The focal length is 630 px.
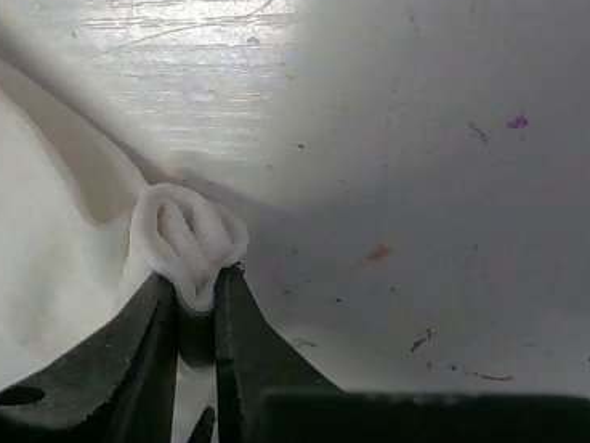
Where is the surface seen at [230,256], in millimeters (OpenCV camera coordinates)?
(-15, 8, 141)

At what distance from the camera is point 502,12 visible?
0.10 meters

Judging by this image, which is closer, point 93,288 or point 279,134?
point 279,134

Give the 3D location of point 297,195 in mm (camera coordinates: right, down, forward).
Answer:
(0, -6, 138)

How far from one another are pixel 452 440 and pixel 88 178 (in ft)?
0.41

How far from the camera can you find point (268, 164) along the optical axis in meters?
0.14

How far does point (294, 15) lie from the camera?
0.11m

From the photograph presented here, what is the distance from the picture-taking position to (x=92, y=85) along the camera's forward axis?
0.439ft

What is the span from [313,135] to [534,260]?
0.168 feet

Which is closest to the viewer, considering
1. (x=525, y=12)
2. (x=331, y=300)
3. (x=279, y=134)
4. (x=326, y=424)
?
(x=326, y=424)

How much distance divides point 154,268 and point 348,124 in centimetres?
5.1

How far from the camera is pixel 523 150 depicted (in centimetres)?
11.9

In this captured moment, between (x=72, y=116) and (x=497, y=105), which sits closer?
(x=497, y=105)

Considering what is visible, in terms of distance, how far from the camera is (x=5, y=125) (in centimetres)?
14.1

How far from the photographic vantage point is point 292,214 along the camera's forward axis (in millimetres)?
142

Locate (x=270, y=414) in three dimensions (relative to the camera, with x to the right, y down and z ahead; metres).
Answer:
(-0.001, 0.010, 0.034)

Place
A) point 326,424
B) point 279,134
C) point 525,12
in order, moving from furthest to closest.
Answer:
point 279,134, point 525,12, point 326,424

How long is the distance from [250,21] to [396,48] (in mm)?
27

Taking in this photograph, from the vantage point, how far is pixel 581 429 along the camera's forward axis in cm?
3.5

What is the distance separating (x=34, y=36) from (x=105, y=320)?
7.9cm

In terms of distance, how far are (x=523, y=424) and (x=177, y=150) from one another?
114mm

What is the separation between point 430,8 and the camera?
0.351 ft
